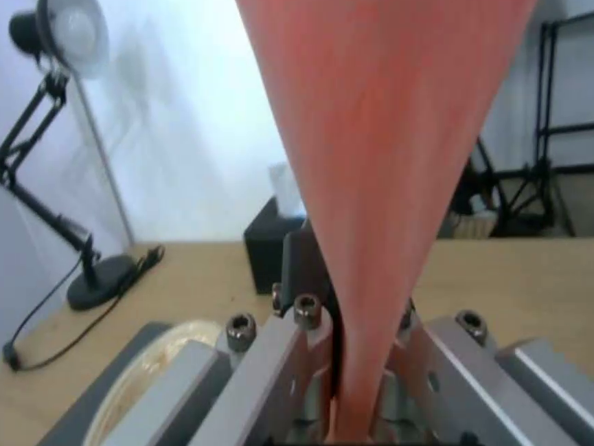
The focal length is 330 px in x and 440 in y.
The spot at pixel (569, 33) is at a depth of 1960 millimetres.
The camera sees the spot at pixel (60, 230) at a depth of 719 millimetres.
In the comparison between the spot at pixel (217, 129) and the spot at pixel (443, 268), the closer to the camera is the spot at pixel (443, 268).
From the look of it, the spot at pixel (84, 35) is 565 millimetres from the camera.
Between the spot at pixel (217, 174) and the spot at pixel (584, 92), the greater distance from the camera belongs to the spot at pixel (584, 92).
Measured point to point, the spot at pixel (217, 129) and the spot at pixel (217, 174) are 76 millimetres apart.
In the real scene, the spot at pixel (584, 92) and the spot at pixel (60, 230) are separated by 2729 millimetres, point to point.
